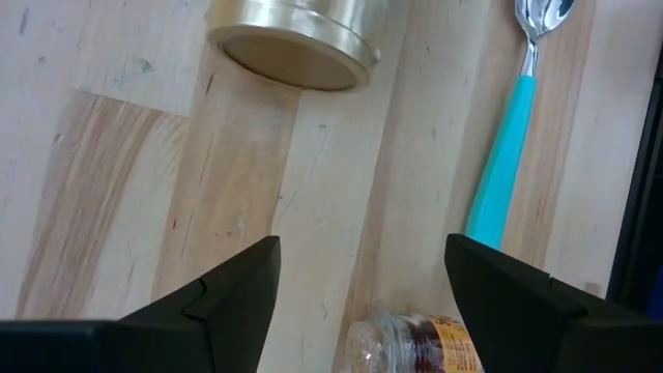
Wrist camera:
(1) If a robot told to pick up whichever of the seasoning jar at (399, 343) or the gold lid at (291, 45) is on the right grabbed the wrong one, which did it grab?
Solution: the gold lid
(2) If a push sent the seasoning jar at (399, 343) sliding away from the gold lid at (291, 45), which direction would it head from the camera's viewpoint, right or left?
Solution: right
